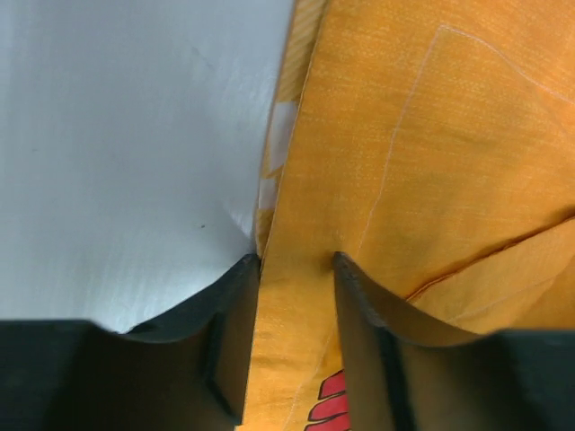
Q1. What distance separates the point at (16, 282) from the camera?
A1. 11.6cm

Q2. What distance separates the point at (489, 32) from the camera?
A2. 13.1cm

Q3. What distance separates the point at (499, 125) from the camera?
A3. 15.6cm

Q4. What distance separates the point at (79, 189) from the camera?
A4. 10.8cm

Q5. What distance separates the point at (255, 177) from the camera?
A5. 12.7cm

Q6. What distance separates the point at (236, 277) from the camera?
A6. 11.3cm

